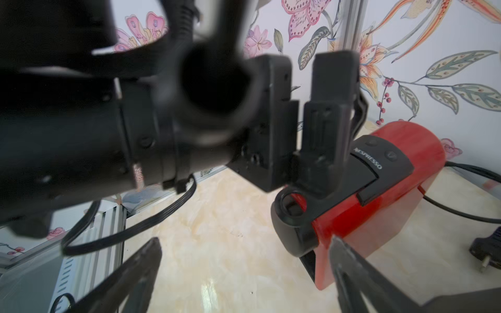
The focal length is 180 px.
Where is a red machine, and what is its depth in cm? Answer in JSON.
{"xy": [400, 152], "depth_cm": 19.3}
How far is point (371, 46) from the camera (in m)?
0.443
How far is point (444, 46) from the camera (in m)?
0.326
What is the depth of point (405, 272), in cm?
27.8
